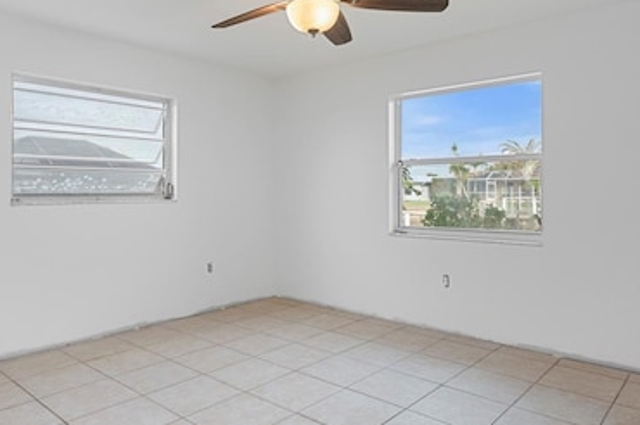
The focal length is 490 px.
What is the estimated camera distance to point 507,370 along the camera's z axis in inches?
133

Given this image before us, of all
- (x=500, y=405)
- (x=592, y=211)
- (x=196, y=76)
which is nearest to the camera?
(x=500, y=405)

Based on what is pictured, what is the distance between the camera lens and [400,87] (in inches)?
175

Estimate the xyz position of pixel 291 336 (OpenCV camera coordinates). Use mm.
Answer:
(-234, 1014, 4163)

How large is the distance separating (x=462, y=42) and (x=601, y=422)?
289cm

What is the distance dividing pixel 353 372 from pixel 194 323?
1829mm

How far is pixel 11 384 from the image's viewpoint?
3219 mm

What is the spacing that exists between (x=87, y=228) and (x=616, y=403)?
392cm

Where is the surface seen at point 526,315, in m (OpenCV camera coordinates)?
(1.57, 0.77, 3.78)

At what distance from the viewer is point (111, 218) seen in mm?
4244

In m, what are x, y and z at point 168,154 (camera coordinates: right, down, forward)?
(-1.44, -0.56, 4.69)

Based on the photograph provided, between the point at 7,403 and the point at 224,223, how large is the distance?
253 cm

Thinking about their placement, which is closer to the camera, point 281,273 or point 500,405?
point 500,405

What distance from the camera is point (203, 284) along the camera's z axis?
495cm

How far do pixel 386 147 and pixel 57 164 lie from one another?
2.81m

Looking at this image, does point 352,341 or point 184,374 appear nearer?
point 184,374

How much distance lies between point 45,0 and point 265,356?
114 inches

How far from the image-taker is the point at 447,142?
432cm

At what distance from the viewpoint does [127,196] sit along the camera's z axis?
173 inches

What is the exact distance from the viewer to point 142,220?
4.45m

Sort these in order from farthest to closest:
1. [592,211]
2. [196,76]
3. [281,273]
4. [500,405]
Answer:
[281,273], [196,76], [592,211], [500,405]

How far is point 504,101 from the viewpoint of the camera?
156 inches

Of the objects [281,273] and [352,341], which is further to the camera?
[281,273]
